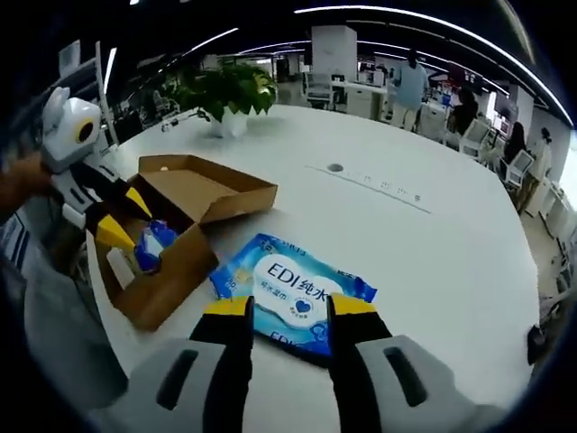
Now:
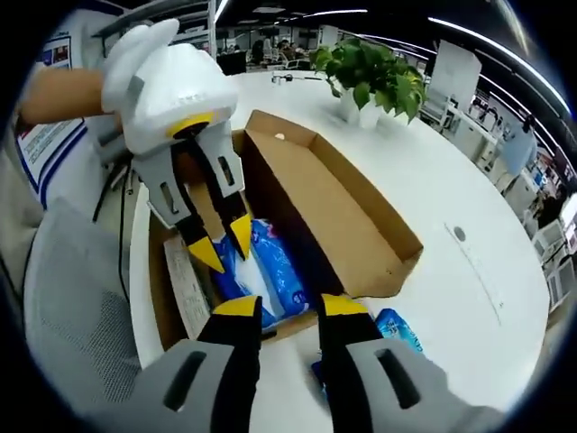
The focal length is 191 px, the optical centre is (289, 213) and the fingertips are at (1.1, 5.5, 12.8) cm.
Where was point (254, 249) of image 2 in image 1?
[157, 236]
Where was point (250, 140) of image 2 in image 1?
[142, 178]
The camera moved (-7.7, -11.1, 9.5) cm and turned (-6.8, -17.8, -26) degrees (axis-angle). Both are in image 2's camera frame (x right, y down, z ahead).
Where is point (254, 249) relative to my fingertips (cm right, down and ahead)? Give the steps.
Match in image 1: (157, 236)
Lens distortion: too large to triangulate
Estimated depth ≈ 20.2 cm
Right of the camera = (x - centre x) · depth / focal length = (254 - 289) · 20.2 / 191 = -3.7 cm
Down from the camera = (y - centre y) · depth / focal length = (249 - 213) · 20.2 / 191 = 3.8 cm
Offset = (right, down, depth) - fingertips = (-3.7, 3.8, 20.2) - (1.1, 5.5, 12.8) = (-4.8, -1.7, 7.4) cm
Is that point where the fingertips would close? no
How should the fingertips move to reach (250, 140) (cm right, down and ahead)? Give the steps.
Match in image 1: (142, 178)
Lens distortion: too large to triangulate
Estimated depth ≈ 27.3 cm
Right of the camera ≈ -6.0 cm
Down from the camera ≈ -11.2 cm
Offset = (right, down, depth) - fingertips = (-6.0, -11.2, 27.3) - (1.1, 5.5, 12.8) = (-7.1, -16.7, 14.5) cm
Is that point where the fingertips would close? no
